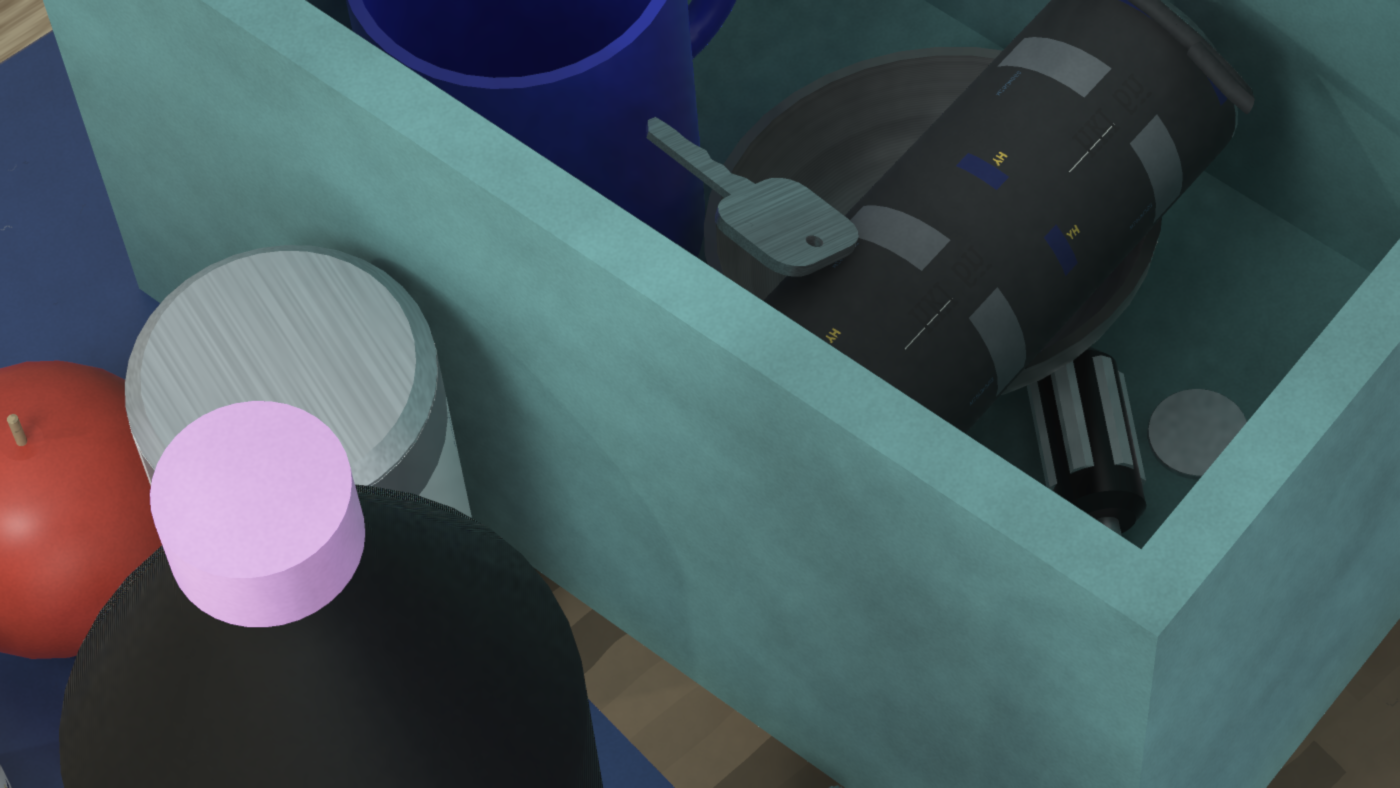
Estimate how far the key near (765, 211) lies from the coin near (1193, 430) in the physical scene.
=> 13.9 cm
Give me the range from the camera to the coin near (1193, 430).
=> 90.7 cm
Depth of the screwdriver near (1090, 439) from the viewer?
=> 88.5 cm
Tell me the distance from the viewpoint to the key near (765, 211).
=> 82.8 cm
